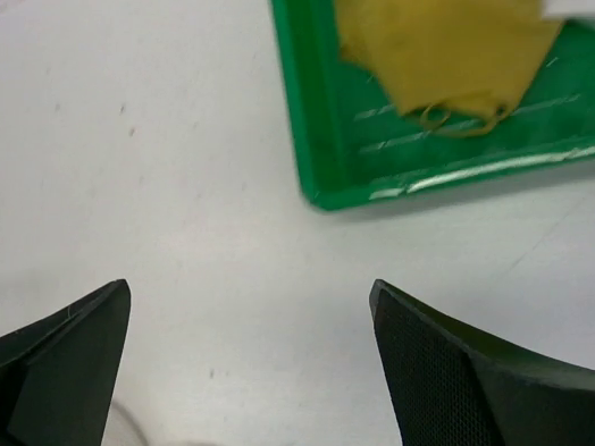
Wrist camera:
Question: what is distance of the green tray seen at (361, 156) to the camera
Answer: About 12.7 inches

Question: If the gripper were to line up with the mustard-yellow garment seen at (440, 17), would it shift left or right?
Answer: Right

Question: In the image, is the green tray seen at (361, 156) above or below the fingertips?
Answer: Above

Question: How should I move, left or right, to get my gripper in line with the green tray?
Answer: Right

